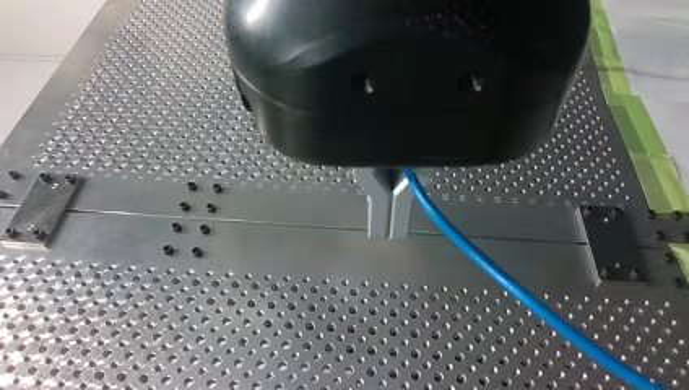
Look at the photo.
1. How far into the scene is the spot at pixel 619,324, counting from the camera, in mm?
479
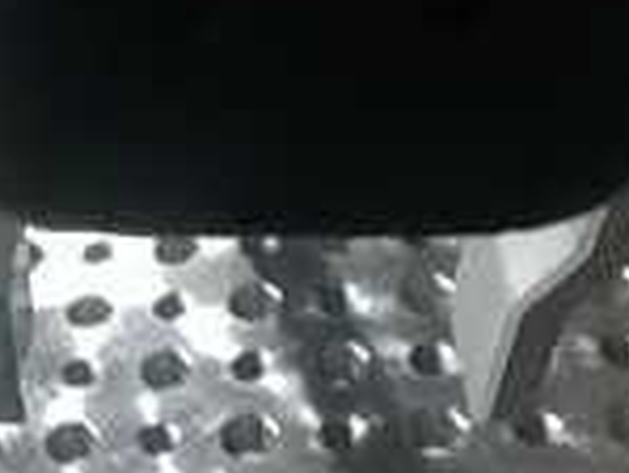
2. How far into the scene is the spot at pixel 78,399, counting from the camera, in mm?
205
